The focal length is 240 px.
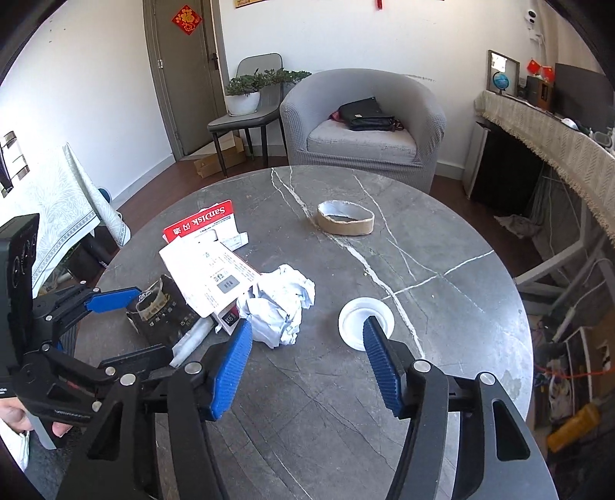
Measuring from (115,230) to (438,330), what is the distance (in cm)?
82.1

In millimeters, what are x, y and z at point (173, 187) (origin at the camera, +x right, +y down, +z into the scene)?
(-1054, -571, 1591)

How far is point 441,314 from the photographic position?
0.168 m

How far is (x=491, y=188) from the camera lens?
3.446 feet

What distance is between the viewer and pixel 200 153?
205.9 cm

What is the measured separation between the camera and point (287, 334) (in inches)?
5.79

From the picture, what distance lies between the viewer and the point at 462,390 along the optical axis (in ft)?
0.199

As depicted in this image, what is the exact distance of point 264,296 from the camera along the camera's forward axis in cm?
15.3

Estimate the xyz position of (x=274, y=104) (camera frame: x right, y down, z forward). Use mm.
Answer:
(-207, -991, 1267)

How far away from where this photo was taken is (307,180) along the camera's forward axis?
1.079 ft

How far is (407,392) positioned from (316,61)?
1653 mm

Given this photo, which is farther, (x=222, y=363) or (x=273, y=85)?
(x=273, y=85)

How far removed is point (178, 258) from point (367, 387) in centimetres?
16.4

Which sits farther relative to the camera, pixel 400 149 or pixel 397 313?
pixel 400 149

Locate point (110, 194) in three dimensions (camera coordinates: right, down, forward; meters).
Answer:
(-1.535, -0.510, 1.311)

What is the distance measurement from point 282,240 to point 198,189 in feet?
5.014

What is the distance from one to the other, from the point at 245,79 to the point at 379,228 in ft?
4.164

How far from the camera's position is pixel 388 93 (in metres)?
1.015

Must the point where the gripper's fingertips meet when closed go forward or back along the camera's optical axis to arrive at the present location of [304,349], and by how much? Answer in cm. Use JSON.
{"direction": "forward", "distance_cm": 3.2}

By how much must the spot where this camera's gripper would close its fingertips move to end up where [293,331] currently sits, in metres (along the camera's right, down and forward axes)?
(-0.010, 0.010, 0.019)

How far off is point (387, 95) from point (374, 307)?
4.383 ft

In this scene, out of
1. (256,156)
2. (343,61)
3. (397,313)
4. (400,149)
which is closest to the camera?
(397,313)

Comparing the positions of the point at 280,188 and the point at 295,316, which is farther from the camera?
the point at 280,188

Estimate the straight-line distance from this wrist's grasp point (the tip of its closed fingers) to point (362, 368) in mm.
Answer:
55

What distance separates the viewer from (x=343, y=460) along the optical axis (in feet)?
0.338

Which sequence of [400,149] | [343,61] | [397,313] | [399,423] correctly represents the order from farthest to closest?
1. [343,61]
2. [400,149]
3. [397,313]
4. [399,423]

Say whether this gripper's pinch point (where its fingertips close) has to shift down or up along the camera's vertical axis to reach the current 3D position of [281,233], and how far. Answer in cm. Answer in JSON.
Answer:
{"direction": "up", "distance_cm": 6.4}
